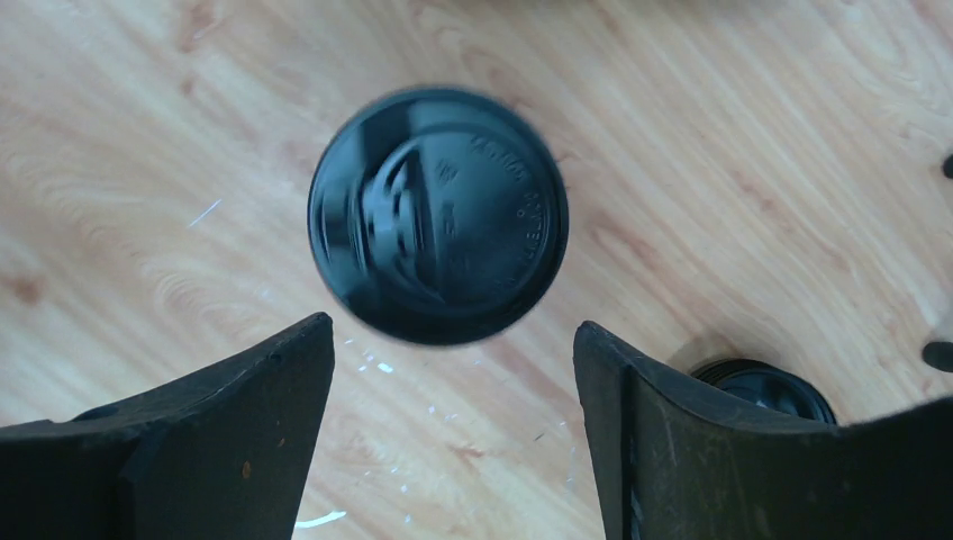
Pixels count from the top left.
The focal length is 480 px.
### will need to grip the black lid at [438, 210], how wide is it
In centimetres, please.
8.5

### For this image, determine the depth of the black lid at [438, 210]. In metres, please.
0.152

